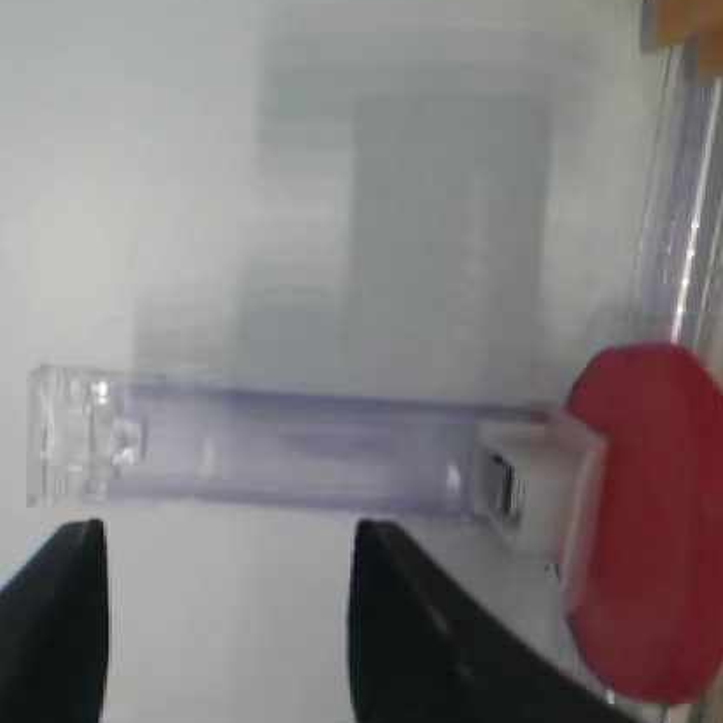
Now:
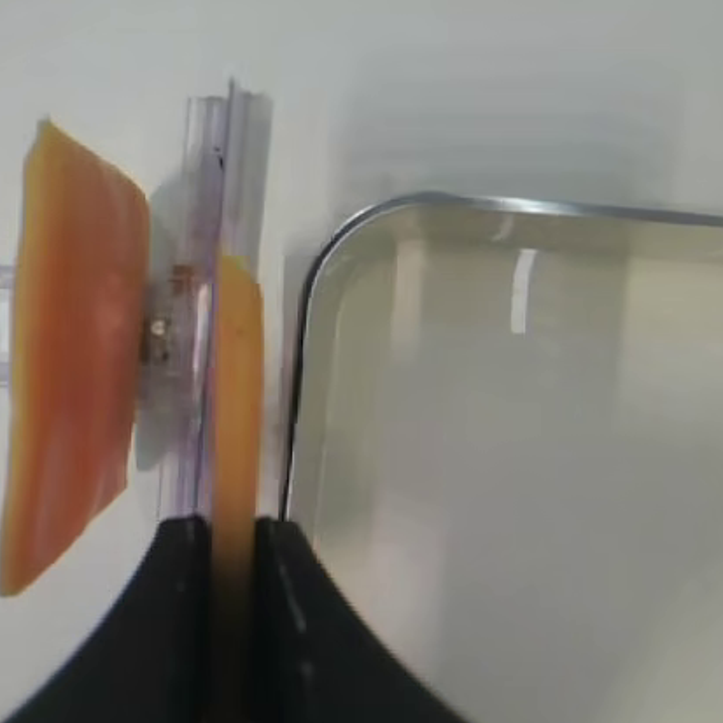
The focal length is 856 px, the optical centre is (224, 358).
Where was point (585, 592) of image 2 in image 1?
out of view
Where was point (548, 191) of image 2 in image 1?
out of view
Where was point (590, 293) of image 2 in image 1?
out of view
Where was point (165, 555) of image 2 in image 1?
on the gripper
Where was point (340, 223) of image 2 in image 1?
out of view
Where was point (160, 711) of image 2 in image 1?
on the gripper
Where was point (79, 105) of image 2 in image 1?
out of view
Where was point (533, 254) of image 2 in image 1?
out of view
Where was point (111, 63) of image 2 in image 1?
out of view
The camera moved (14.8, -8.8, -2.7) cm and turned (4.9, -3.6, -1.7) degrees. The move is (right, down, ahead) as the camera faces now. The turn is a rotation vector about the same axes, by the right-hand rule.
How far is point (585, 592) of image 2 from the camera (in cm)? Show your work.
Match in image 1: out of view, so can't triangulate
Depth ≈ 24.1 cm
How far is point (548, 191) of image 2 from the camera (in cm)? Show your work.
Match in image 1: out of view, so can't triangulate
Depth ≈ 22.5 cm
